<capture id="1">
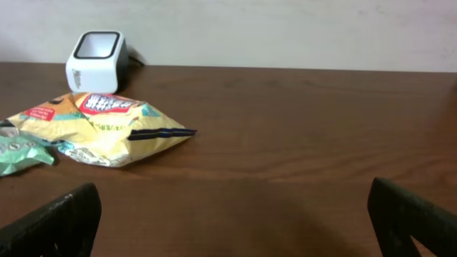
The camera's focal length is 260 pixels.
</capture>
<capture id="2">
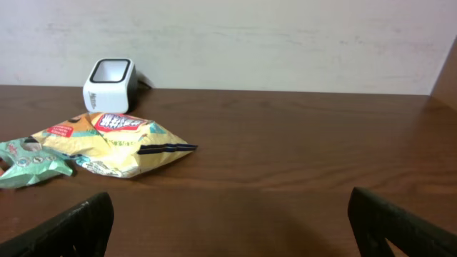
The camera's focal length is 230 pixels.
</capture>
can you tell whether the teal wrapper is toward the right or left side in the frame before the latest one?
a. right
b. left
b.

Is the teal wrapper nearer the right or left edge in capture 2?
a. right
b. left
b.

